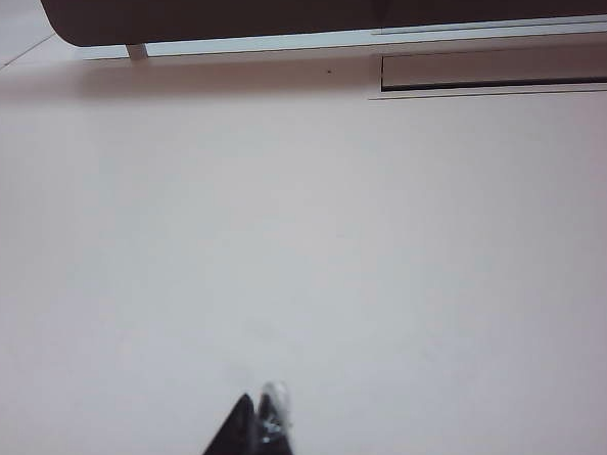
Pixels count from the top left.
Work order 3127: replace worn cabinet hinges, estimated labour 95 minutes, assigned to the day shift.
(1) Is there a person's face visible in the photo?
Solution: No, there is no face in the photo.
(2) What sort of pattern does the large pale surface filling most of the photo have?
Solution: None, it is plain
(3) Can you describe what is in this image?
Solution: A large, plain off-white surface fills most of the view, with a dark, round-cornered shape along the top edge and a blurry dark gripper tip at the bottom.
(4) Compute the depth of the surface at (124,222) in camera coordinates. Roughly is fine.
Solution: 342 mm
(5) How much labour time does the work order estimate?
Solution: The work order estimates 95 minutes of labour.
